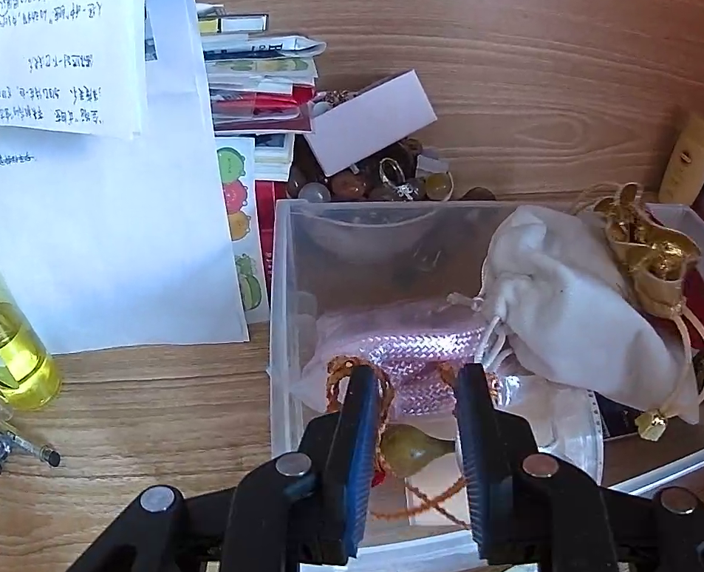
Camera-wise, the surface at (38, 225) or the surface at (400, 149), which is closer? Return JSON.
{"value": "surface at (38, 225)"}

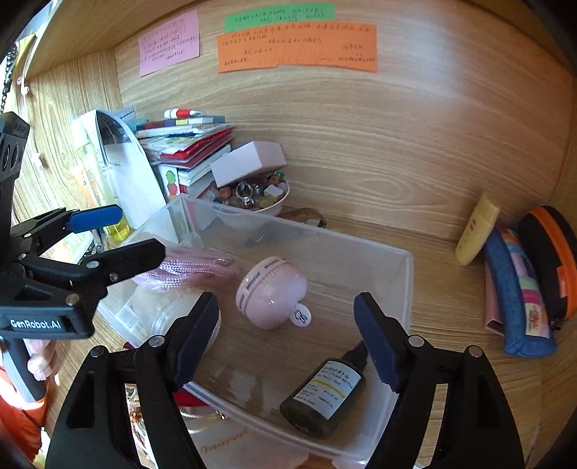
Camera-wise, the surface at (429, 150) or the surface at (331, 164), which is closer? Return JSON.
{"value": "surface at (429, 150)"}

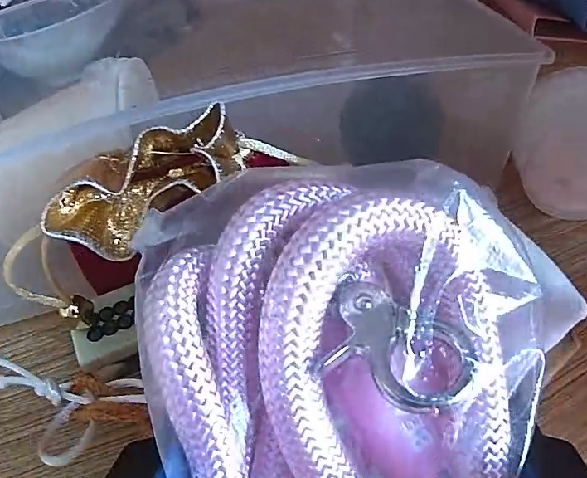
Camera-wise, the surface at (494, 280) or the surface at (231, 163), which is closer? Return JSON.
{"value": "surface at (494, 280)"}

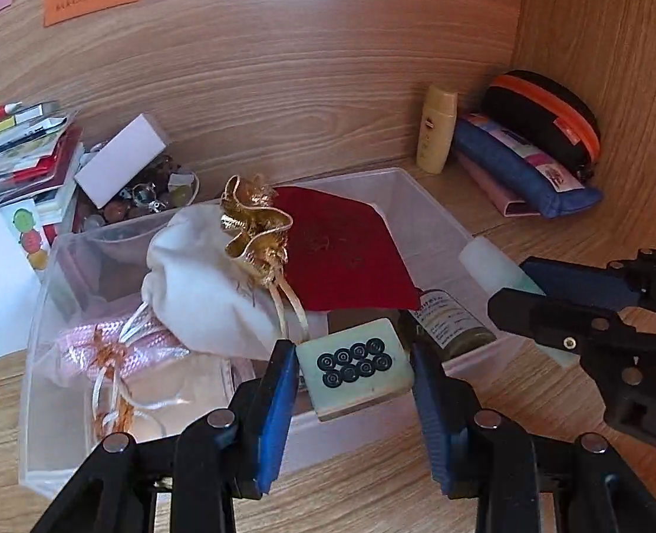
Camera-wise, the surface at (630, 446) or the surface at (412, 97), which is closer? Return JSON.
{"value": "surface at (630, 446)"}

